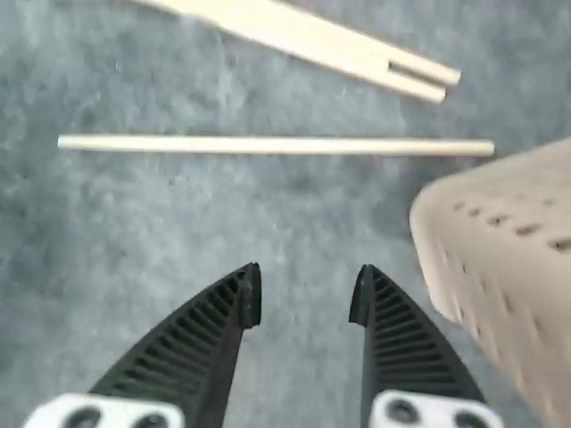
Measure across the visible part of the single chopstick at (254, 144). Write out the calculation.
Actual span ≈ 20.4 cm
Endpoints: (57, 142), (494, 148)
Apparent span = √((494 − 57)² + (148 − 142)²) = 437 px
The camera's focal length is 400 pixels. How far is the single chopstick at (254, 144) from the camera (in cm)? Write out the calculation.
Distance from the camera = focal length × actual span ÷ apparent span = 400 × 20.4 ÷ 437 = 18.7 cm
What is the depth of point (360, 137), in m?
0.192
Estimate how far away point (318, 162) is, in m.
0.194
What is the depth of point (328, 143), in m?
0.192
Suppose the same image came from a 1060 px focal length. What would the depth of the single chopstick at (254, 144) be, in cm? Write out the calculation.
Distance from the camera = focal length × actual span ÷ apparent span = 1060 × 20.4 ÷ 437 = 49.5 cm
